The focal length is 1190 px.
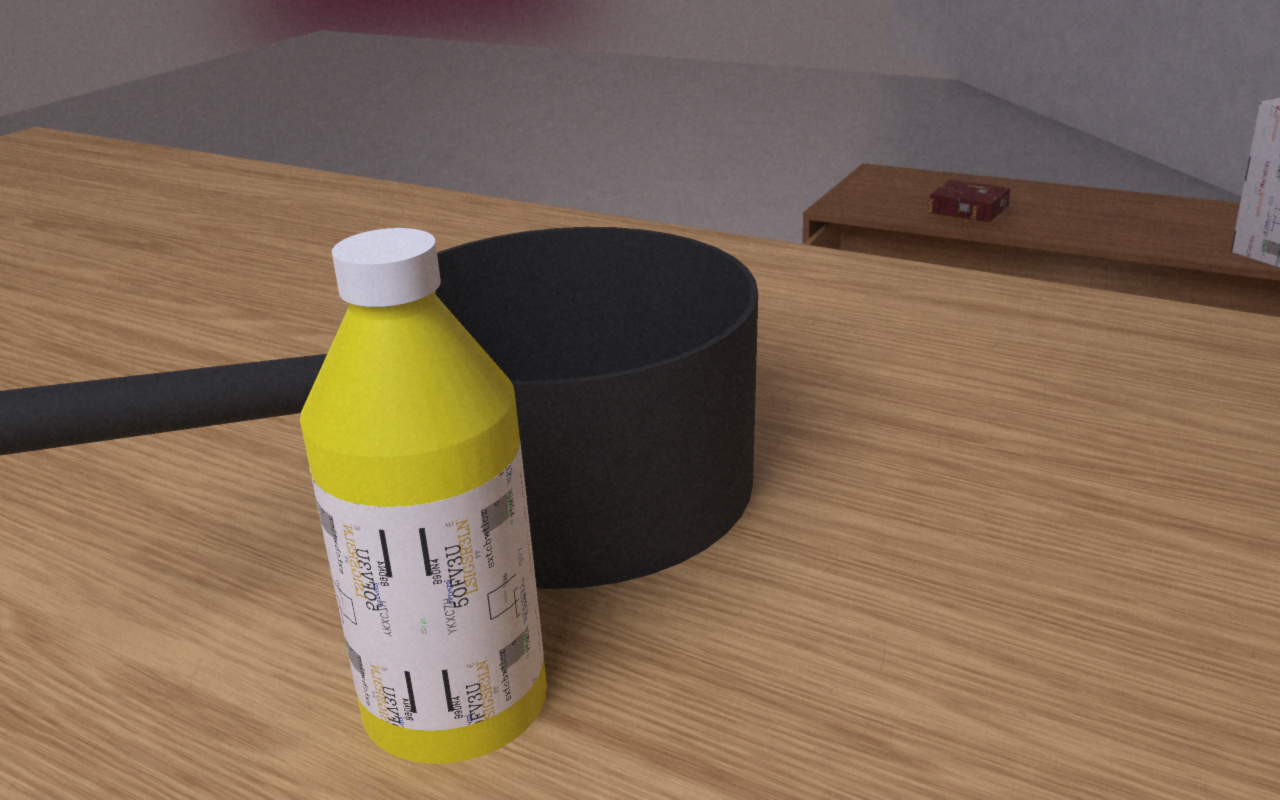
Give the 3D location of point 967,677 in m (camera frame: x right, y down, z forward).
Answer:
(0.117, 0.099, 0.426)

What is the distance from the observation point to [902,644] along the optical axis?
443 millimetres

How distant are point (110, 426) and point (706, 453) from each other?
0.22 m

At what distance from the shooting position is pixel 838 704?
1.368ft

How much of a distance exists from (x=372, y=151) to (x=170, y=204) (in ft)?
10.72

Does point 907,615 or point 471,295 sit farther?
point 471,295

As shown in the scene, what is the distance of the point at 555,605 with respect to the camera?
47.4cm

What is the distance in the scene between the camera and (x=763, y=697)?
1.384ft

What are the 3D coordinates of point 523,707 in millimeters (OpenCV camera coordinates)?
(-40, 106, 408)

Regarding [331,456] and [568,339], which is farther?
[568,339]

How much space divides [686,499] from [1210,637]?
7.96 inches

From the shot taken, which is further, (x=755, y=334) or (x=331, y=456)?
(x=755, y=334)

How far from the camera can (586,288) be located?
598mm

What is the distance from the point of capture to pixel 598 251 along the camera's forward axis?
0.59 meters

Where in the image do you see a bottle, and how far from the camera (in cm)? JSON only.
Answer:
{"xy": [423, 512], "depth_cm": 35.5}

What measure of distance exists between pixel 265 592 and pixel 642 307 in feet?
0.74

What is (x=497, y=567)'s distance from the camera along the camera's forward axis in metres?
0.38

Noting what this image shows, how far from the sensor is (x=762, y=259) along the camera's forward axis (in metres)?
0.80
